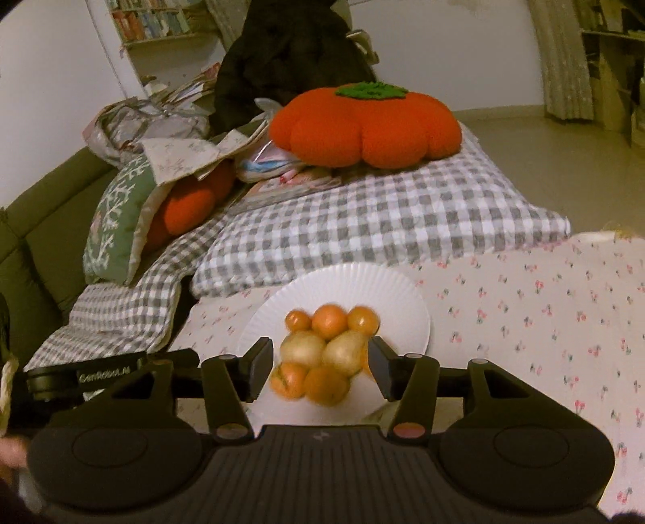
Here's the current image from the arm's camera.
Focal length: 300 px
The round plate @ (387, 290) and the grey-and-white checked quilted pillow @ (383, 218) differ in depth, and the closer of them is the round plate.
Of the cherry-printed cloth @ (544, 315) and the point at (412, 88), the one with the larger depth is the point at (412, 88).
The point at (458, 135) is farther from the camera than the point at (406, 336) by 17.4 cm.
